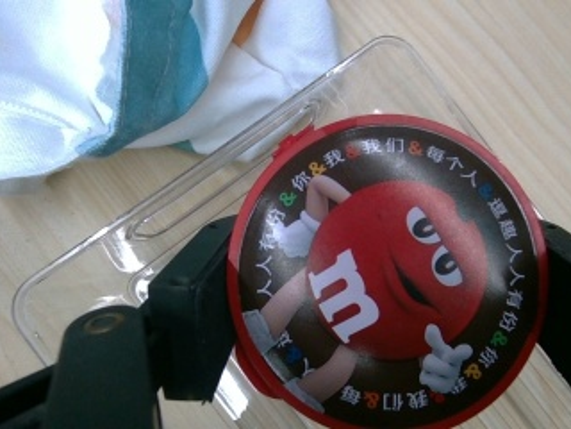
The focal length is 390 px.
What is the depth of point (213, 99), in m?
0.182
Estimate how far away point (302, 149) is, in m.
0.070
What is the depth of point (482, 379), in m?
0.069
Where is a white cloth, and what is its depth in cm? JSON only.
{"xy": [100, 75], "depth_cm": 14.5}
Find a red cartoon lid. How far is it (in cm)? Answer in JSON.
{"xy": [388, 258], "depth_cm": 6.9}
